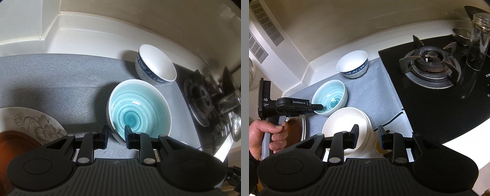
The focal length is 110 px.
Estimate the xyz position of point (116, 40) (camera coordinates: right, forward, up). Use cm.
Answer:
(-0.3, 32.3, 19.8)

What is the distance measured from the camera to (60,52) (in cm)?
22.2

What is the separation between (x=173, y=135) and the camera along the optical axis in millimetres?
236

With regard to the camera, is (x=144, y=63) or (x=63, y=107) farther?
(x=144, y=63)

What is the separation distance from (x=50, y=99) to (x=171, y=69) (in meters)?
0.293

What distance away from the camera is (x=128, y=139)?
0.342 feet

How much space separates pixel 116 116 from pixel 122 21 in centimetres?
30.6

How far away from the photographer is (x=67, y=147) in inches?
2.76

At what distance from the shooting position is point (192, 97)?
0.335m

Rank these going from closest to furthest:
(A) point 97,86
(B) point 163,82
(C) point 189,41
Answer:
(A) point 97,86 < (B) point 163,82 < (C) point 189,41

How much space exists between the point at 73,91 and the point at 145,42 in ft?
1.114

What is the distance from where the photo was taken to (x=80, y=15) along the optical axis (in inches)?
9.66

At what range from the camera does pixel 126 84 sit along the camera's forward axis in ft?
0.560

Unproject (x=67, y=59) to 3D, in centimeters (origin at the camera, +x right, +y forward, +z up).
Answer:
(-10.5, 21.0, 8.9)

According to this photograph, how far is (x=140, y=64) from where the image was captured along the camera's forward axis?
23.2 centimetres

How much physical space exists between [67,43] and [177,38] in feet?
1.427

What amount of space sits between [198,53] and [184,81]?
30.3cm

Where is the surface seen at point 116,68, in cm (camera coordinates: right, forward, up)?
(-0.3, 25.4, 7.6)

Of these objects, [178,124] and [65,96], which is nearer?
[65,96]

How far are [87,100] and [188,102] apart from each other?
0.314 metres

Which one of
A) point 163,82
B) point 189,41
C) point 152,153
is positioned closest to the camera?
point 152,153

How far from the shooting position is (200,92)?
0.320 m

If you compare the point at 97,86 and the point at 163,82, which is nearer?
the point at 97,86
